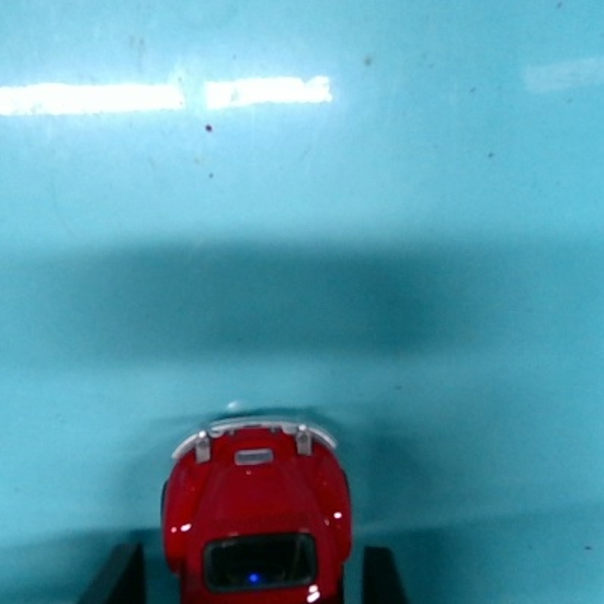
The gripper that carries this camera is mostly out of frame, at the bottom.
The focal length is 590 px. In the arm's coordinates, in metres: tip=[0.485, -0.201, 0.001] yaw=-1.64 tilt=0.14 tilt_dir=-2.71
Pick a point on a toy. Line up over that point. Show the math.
Toy: pixel (257, 560)
Spot straight below the gripper: (256, 577)
Error right in the picture ≈ 0.001 m
Error up in the picture ≈ 0.026 m
Picture right, in the arm's axes = (cos(yaw), sin(yaw)) = (cos(-1.64), sin(-1.64)) = (-0.069, -0.998)
Picture up, in the arm's axes = (-sin(yaw), cos(yaw)) = (0.998, -0.069)
Move = error right × picture right + error up × picture up = 0.001 × (-0.069, -0.998) + 0.026 × (0.998, -0.069) = (0.026, -0.003) m
New position = tip + move = (0.485, -0.201) + (0.026, -0.003) = (0.511, -0.204) m
Distance to move = √(0.026² + (-0.003)²) = 0.026 m
Lined up already (within 0.02 m)? 0.026 ≥ 0.02, so no
